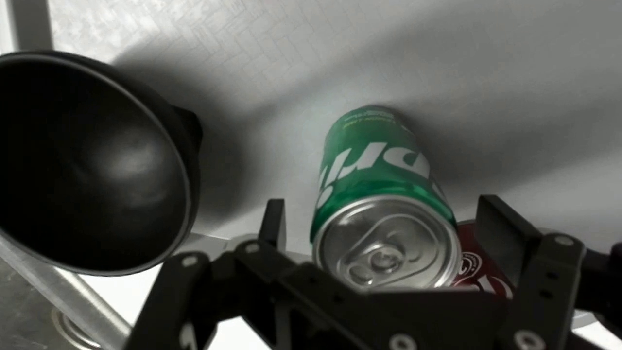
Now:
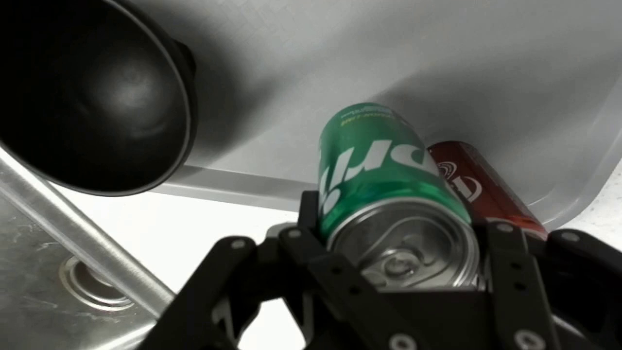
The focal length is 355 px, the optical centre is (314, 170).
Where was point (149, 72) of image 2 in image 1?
[153, 138]
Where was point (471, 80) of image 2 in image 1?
[501, 159]
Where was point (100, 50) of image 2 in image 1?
[102, 116]
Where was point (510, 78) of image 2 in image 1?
[545, 158]
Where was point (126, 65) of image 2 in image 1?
[128, 130]
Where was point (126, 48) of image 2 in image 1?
[130, 114]
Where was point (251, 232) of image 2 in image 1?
hidden
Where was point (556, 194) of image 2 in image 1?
hidden
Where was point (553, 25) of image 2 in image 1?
[594, 106]
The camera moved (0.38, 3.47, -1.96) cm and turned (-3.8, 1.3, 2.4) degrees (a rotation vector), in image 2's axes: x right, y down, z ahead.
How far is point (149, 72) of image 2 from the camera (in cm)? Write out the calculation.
Match in image 1: (153, 138)
Lens distortion: small
Without the rotation = (153, 138) rotated by (3.8, -1.3, -2.4) degrees = (140, 121)
Disparity in y = 121 - 72 = 49 px
Pixels from centre = 121 - 170 = -49 px
Depth = (focal length * move down - pixels from centre * move ahead) / disparity = (355 * 3.47 - (-49) * (-1.96)) / 49 = (1231.85 - 96.04) / 49 = 1135.81 / 49 = 23.2 cm
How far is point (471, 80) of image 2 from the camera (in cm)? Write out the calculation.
Match in image 1: (501, 159)
Lens distortion: small
Without the rotation = (501, 159) rotated by (3.8, -1.3, -2.4) degrees = (491, 128)
Disparity in y = 128 - 80 = 48 px
Pixels from centre = 128 - 170 = -42 px
Depth = (focal length * move down - pixels from centre * move ahead) / disparity = (355 * 3.47 - (-42) * (-1.96)) / 48 = (1231.85 - 82.32) / 48 = 1149.53 / 48 = 23.9 cm
